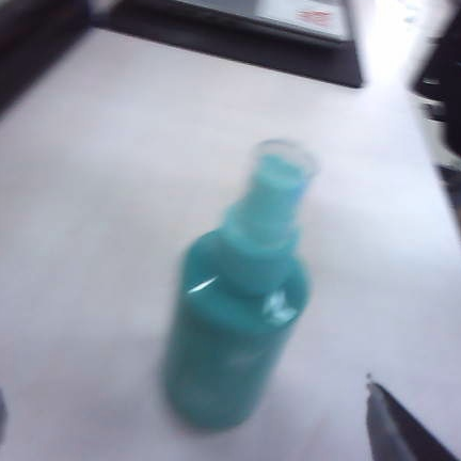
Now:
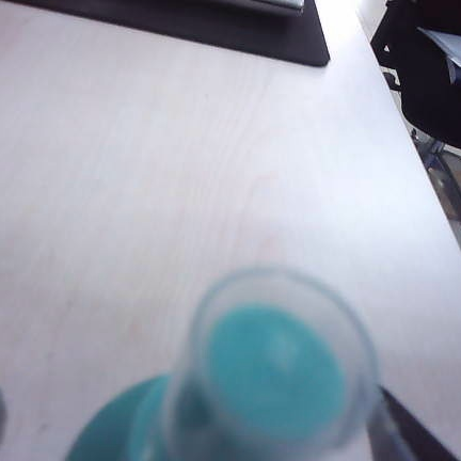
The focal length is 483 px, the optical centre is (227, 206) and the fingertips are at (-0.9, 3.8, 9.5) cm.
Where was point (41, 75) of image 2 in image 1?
[150, 85]
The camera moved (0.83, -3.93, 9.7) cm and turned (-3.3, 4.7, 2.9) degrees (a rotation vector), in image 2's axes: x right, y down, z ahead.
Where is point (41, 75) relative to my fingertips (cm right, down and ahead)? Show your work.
In image 1: (150, 85)
Lens distortion: small
With the camera's turn undone = (150, 85) rotated by (3.3, -4.7, -2.9) degrees = (100, 58)
Parallax in x = 100 - 41 = 59 px
Pixels from centre = 100 - 227 = -127 px
Depth = (focal length · move right - pixels from centre · move ahead) / parallax = (483 · 0.83 - (-127) · 9.7) / 59 = (400.89 - (-1231.9)) / 59 = 1632.79 / 59 = 27.7 cm
Right of the camera = (x - centre x) · depth / focal length = (41 - 227) · 27.7 / 483 = -10.7 cm
Down from the camera = (y - centre y) · depth / focal length = (75 - 206) · 27.7 / 483 = -7.5 cm
Offset = (right, down, depth) - fingertips = (-10.7, -7.5, 27.7) - (-0.9, 3.8, 9.5) = (-9.8, -11.3, 18.2) cm
Would closing now pinch that exact spot? no
